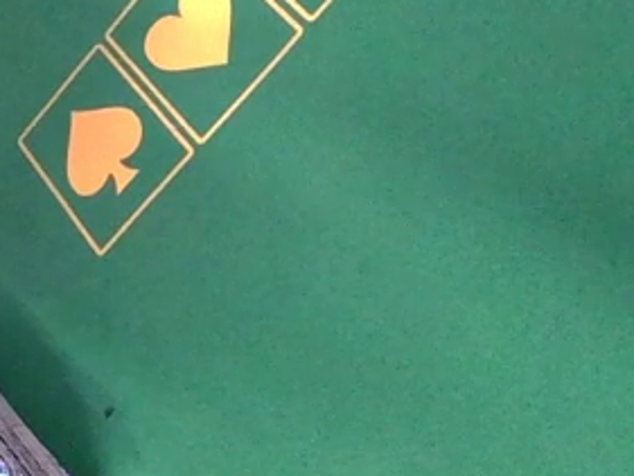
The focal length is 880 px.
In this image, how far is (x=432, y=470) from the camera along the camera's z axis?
0.21 meters

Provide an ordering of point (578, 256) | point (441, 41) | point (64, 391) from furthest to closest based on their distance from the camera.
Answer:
point (64, 391) > point (441, 41) > point (578, 256)

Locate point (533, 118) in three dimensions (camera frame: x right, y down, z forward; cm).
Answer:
(5.0, -2.8, 21.7)

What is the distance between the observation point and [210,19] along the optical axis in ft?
0.85

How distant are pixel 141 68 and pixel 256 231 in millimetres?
68

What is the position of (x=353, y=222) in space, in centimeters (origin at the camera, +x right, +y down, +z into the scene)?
(0.9, -0.4, 23.0)

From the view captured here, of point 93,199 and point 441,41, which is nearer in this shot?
point 441,41

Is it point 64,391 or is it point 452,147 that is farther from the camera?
point 64,391

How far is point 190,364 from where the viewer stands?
0.24m

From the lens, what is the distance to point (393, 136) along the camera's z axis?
230 mm

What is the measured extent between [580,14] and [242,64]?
0.09 m

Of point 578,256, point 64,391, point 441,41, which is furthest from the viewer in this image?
point 64,391

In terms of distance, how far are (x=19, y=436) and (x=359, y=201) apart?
0.11 m

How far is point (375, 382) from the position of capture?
0.22 m

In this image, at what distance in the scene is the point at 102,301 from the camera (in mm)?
255

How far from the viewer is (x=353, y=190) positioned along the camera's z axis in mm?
231

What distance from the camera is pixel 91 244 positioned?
261 mm

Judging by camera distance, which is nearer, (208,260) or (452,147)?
(452,147)

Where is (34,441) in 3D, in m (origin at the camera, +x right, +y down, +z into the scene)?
(-0.080, 0.058, 0.240)

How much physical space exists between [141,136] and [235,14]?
4.5 cm

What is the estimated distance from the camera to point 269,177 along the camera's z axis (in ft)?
0.79

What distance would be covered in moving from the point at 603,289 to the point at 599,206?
1.9 cm

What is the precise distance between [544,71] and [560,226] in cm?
3.8
